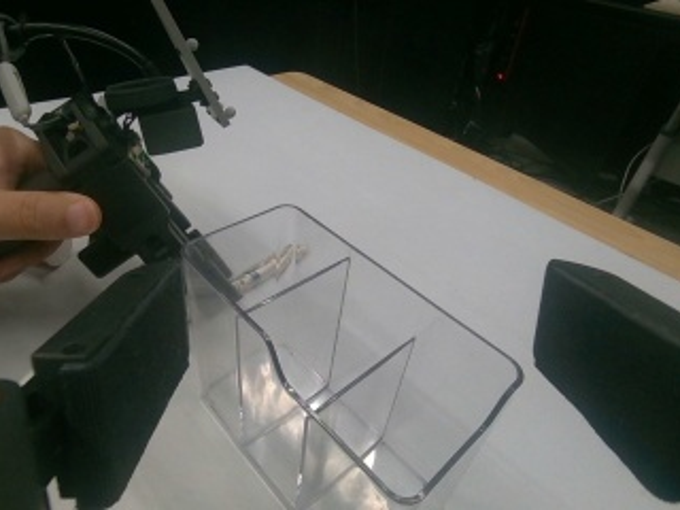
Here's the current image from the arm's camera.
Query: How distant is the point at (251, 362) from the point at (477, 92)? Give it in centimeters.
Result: Just about 199 cm.
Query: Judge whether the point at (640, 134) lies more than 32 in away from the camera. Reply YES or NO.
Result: YES
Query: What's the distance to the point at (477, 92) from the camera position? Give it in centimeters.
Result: Its depth is about 193 cm.
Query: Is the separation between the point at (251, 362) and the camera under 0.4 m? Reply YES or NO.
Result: YES
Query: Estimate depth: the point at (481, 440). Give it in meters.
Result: About 0.16 m from the camera.
